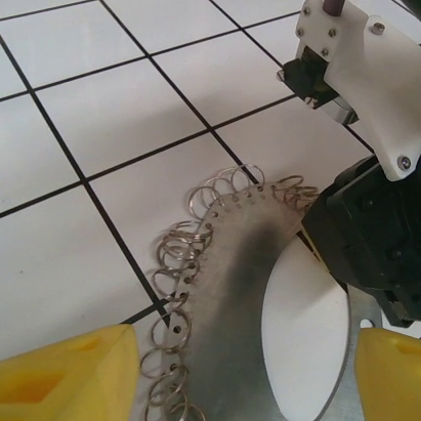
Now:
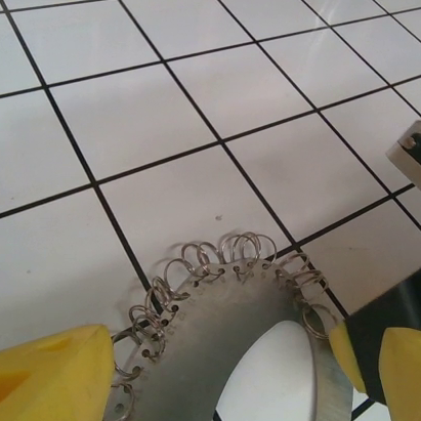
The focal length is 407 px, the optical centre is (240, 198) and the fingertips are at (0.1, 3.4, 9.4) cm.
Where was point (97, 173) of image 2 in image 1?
[86, 170]
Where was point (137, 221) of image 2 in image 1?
[128, 213]
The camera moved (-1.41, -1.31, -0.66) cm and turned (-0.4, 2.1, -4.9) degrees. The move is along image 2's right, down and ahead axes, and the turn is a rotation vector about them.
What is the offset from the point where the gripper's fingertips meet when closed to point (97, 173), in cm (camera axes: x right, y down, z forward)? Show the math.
In image 1: (86, 170)
Lens distortion: small
Corrected for the turn = (86, 170) rotated by (0.4, -2.1, 4.9) degrees = (72, 153)
Disparity in x = 72 - 97 = -25 px
Pixels from centre = 72 - 240 = -168 px
Depth = (focal length * move right - pixels from centre * move ahead) / disparity = (407 * (-1.41) - (-168) * (-0.66)) / (-25) = (-573.87 - 110.88) / (-25) = -684.75 / (-25) = 27.4 cm
Right of the camera = (x - centre x) * depth / focal length = (97 - 240) * 27.4 / 407 = -9.6 cm
Down from the camera = (y - centre y) * depth / focal length = (173 - 198) * 27.4 / 407 = -1.7 cm
From the fingertips = (right, down, depth) - fingertips = (-9.6, -1.7, 27.4) - (0.1, 3.4, 9.4) = (-9.7, -5.1, 18.0) cm
Would the fingertips close on that exact spot? no
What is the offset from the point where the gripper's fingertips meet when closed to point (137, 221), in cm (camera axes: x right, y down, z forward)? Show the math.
In image 1: (128, 213)
Lens distortion: small
Corrected for the turn = (128, 213) rotated by (0.4, -2.1, 4.9) degrees = (111, 200)
Disparity in x = 111 - 137 = -26 px
Pixels from centre = 111 - 240 = -129 px
Depth = (focal length * move right - pixels from centre * move ahead) / disparity = (407 * (-1.41) - (-129) * (-0.66)) / (-26) = (-573.87 - 85.14) / (-26) = -659.01 / (-26) = 25.3 cm
Right of the camera = (x - centre x) * depth / focal length = (137 - 240) * 25.3 / 407 = -6.4 cm
Down from the camera = (y - centre y) * depth / focal length = (221 - 198) * 25.3 / 407 = 1.4 cm
From the fingertips = (right, down, depth) - fingertips = (-6.4, 1.4, 25.3) - (0.1, 3.4, 9.4) = (-6.5, -2.0, 15.9) cm
Would the fingertips close on that exact spot? no
